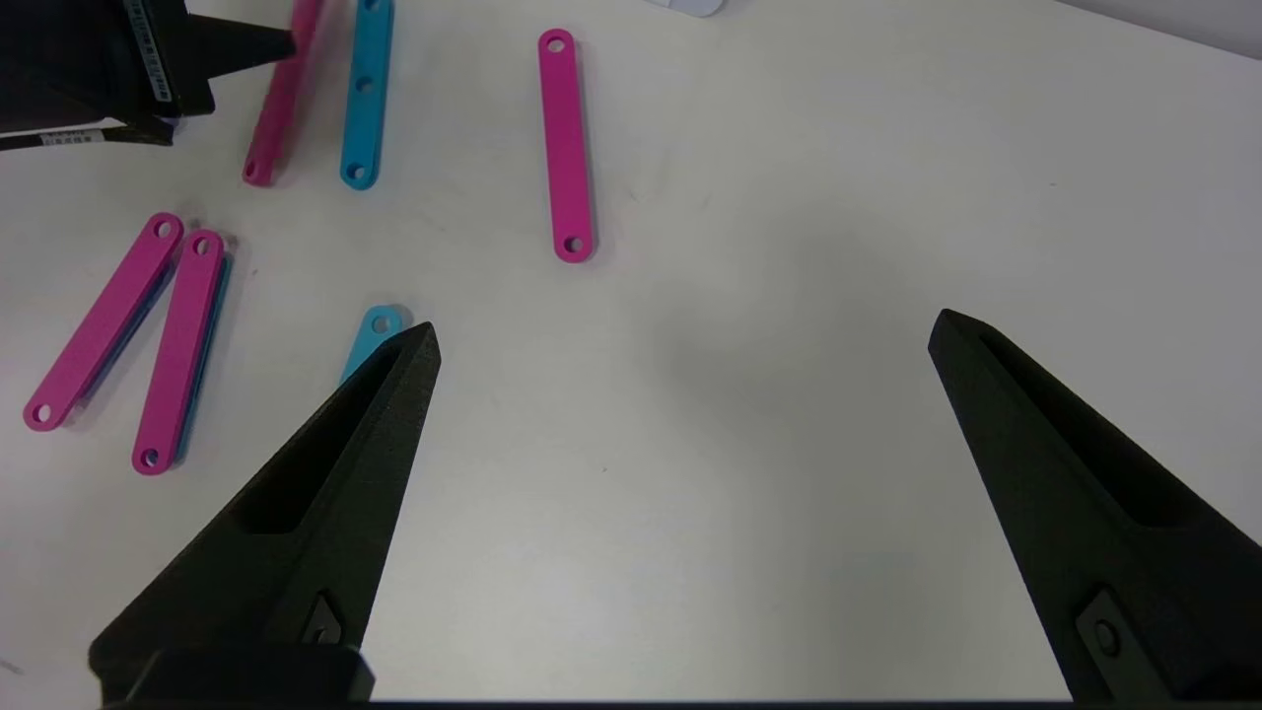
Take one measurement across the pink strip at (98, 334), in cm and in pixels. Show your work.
True size: about 12.9 cm
Opposite edges: (35, 430), (176, 217)
Size in the image = sqrt((176 - 35)^2 + (430 - 217)^2) = 255 px
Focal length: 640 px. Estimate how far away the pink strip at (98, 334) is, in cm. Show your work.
Depth = focal length * true size / size in the image = 640 * 12.9 / 255 = 32.4 cm
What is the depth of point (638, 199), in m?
0.345
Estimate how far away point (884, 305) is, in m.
0.331
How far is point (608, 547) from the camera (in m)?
0.316
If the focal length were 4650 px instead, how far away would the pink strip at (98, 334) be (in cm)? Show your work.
Depth = focal length * true size / size in the image = 4650 * 12.9 / 255 = 235.2 cm
